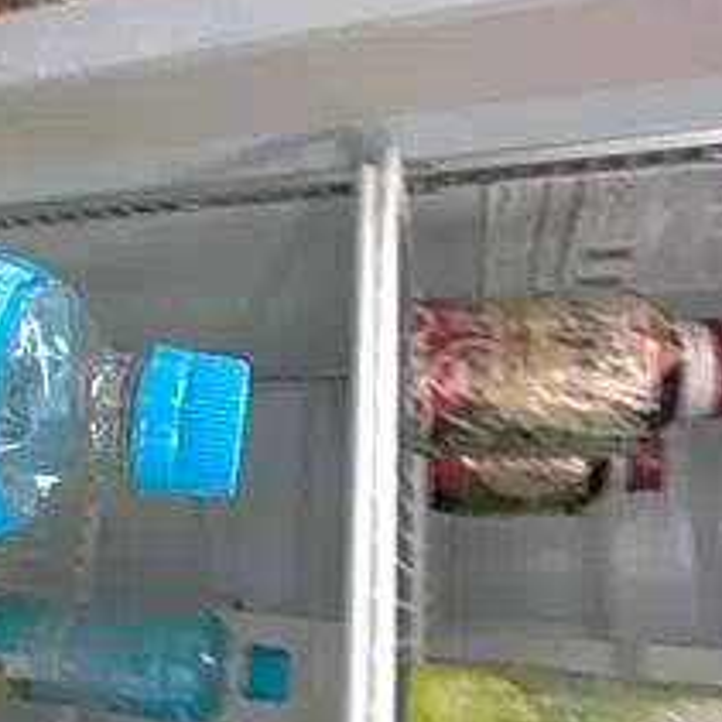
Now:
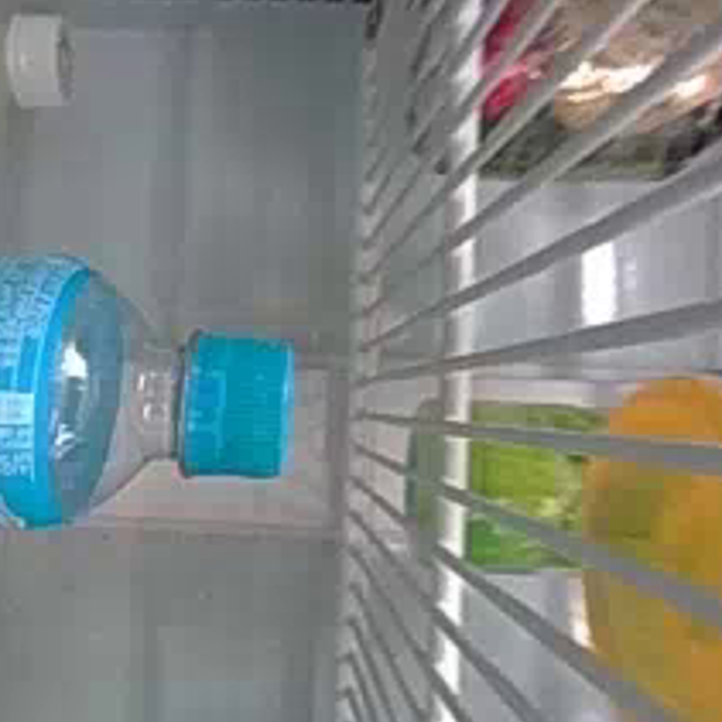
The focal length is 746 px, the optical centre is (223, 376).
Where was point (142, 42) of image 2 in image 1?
[281, 403]
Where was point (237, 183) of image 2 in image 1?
[344, 491]
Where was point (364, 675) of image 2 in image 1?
out of view
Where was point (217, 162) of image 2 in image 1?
[330, 478]
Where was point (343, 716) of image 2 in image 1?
out of view
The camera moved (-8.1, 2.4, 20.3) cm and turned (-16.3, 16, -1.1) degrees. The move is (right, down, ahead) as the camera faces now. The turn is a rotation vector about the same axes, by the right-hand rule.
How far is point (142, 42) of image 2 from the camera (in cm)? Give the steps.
In image 1: (281, 403)
Lens distortion: small
With the camera's turn undone = (281, 403) rotated by (16.3, -16, 1.1) degrees = (69, 183)
Parallax in y = 183 - 42 = 141 px
Pixels from centre = 183 - 376 = -193 px
Depth = (focal length × move down - pixels from centre × move ahead) / parallax = (746 × 2.4 - (-193) × 20.3) / 141 = (1790.4 - (-3917.9)) / 141 = 5708.3 / 141 = 40.5 cm
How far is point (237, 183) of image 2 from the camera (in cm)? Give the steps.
In image 1: (344, 491)
Lens distortion: small
With the camera's turn undone = (344, 491) rotated by (16.3, -16, 1.1) degrees = (133, 276)
Parallax in x = 133 - 237 = -104 px
Pixels from centre = 133 - 223 = -90 px
Depth = (focal length × move right - pixels from centre × move ahead) / parallax = (746 × (-8.1) - (-90) × 20.3) / (-104) = (-6042.6 - (-1827)) / (-104) = -4215.6 / (-104) = 40.5 cm
